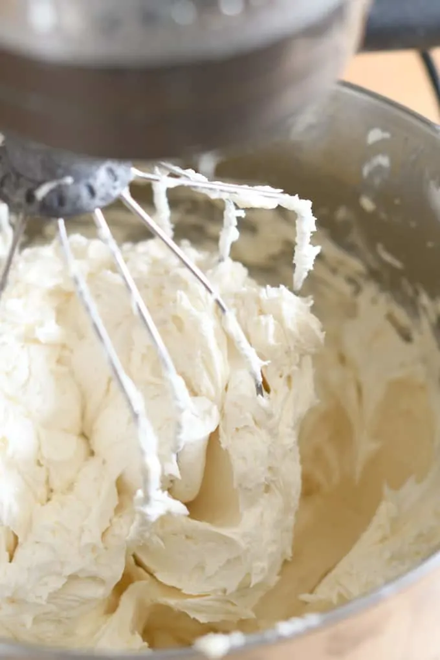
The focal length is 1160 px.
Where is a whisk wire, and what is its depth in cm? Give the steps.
Pixel: (145, 321)
Endpoints: (98, 208), (179, 448)
Span in pixels = sqrt((179 - 98)**2 + (448 - 208)**2) = 253 px
Physical span ~ 7.5 cm
Depth = focal length * physical span / span in pixels = 1160 * 7.5 / 253 = 34.4 cm
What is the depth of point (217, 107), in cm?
24.9
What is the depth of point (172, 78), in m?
0.24
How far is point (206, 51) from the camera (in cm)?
24.1
